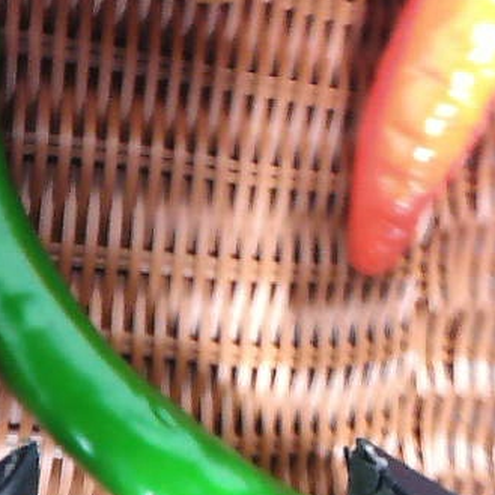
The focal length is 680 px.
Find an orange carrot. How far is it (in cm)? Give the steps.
Location: (443, 91)
Endpoints: (376, 76), (483, 127)
Span in pixels = sqrt((483 - 376)^2 + (127 - 76)^2) = 119 px
True span: about 2.7 cm
Depth = focal length * true span / span in pixels = 680 * 2.7 / 119 = 15.4 cm
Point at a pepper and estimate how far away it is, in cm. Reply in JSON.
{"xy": [98, 400], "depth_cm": 13.6}
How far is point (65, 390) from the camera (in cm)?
13.5
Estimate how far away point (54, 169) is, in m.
0.159
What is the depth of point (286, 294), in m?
0.174
